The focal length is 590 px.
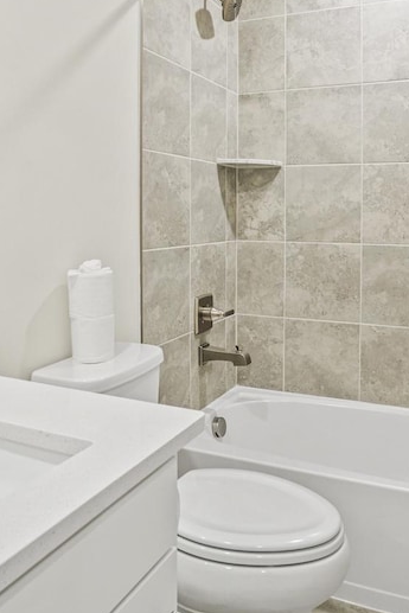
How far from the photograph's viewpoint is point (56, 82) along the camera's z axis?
5.09 ft

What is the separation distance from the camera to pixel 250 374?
2802mm

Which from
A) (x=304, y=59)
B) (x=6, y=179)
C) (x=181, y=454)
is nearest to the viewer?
(x=6, y=179)

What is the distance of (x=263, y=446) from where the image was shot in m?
2.60

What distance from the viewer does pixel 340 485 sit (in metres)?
1.93

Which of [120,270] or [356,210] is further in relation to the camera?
[356,210]

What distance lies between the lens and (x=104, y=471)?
0.85 meters

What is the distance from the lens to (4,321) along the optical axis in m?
1.45

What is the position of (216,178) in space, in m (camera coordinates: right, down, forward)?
(0.05, -0.55, 2.51)

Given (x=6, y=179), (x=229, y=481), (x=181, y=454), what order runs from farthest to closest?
(x=181, y=454), (x=229, y=481), (x=6, y=179)

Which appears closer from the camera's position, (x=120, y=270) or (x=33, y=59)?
(x=33, y=59)

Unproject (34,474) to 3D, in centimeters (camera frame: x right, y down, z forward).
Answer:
(-27, 26, 100)

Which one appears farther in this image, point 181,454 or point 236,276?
point 236,276

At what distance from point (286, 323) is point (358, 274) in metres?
0.40

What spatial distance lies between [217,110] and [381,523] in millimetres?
1666

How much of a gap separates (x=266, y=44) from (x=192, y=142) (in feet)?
2.21

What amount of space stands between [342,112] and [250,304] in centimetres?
95

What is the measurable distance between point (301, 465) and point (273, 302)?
88 cm

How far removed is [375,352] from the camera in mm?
2529

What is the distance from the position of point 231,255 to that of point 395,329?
78cm

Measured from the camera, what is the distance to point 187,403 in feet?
7.94

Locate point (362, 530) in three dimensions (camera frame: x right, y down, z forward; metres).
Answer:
(0.50, 0.69, 1.95)

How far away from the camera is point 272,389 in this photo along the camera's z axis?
109 inches
